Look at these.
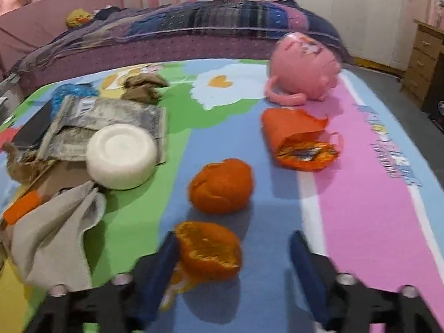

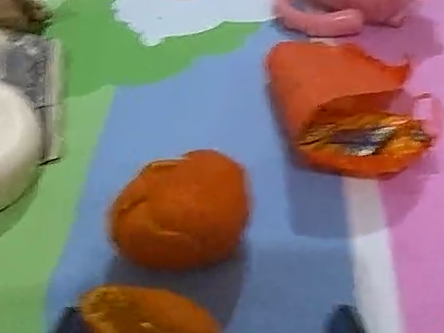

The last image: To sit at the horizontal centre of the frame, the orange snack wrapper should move left.
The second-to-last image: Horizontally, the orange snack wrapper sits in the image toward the right.
